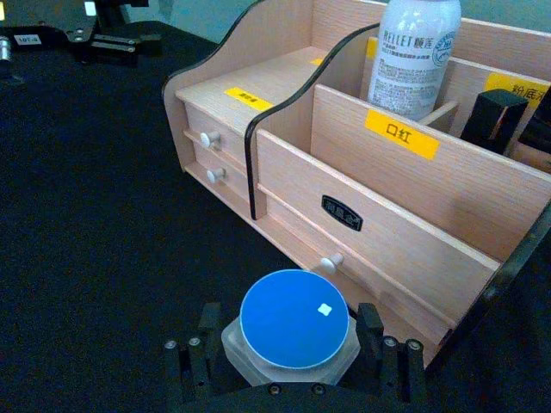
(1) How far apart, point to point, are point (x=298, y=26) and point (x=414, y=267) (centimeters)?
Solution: around 28.3 centimeters
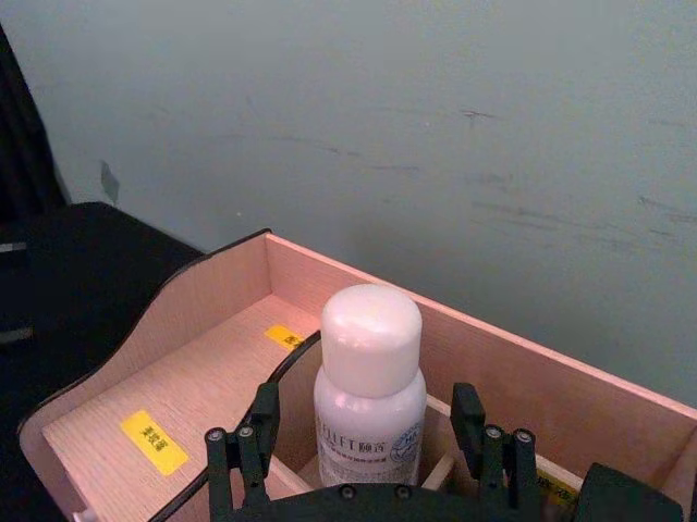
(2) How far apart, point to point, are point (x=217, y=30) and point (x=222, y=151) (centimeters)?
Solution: around 12.1 centimeters
